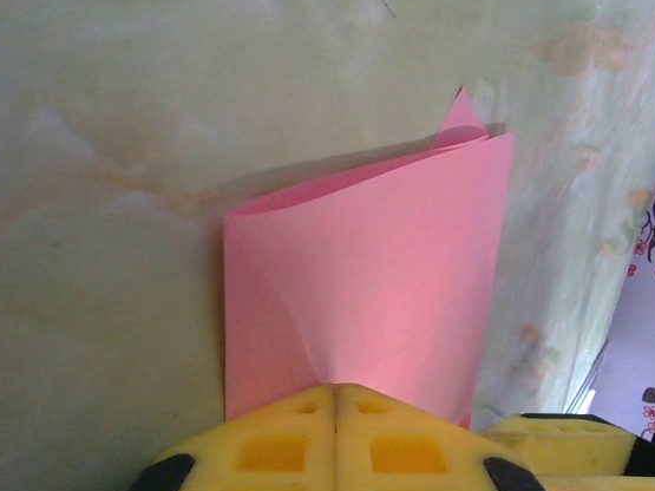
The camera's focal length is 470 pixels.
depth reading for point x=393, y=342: 4.4in
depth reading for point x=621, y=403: 24.8in
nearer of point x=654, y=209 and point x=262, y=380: point x=262, y=380
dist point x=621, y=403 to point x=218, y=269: 28.9in
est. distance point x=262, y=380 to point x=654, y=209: 25.2in
